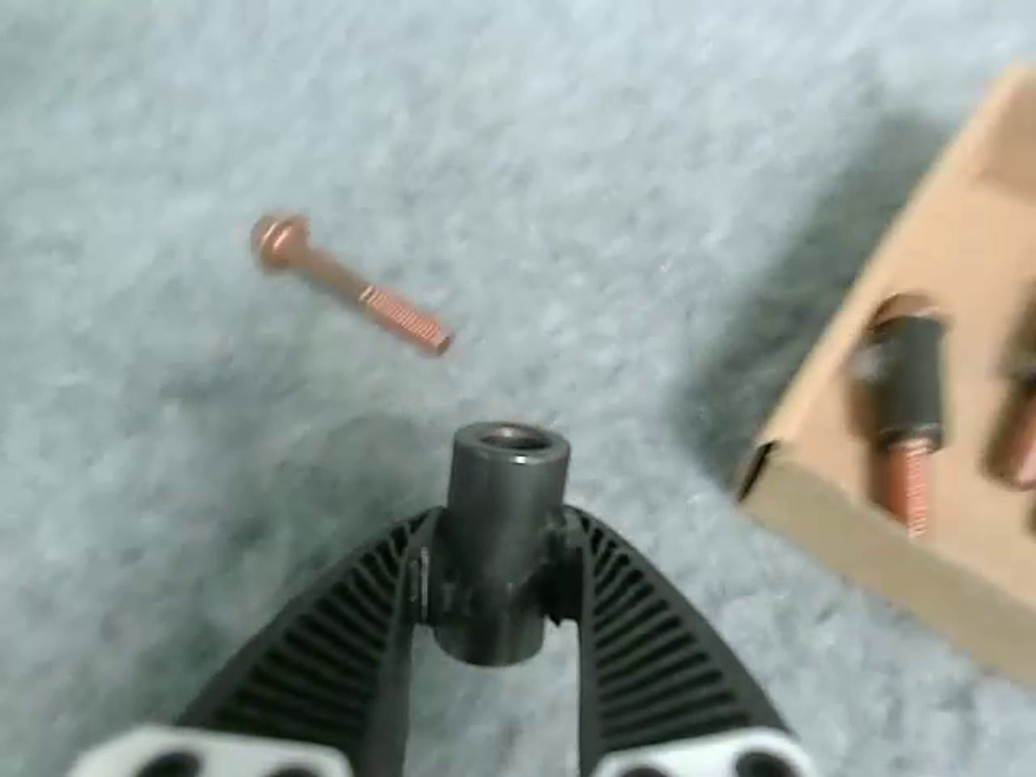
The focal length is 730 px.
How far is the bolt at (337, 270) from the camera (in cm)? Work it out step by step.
Physical span ≈ 7.5 cm
Endpoints: (253, 227), (451, 330)
Span in pixels = √((451 − 253)² + (330 − 227)²) = 223 px
Distance from the camera = focal length × physical span ÷ span in pixels = 730 × 7.5 ÷ 223 = 24.6 cm
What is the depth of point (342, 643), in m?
0.09
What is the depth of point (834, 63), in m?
0.28
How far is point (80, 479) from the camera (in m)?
0.21
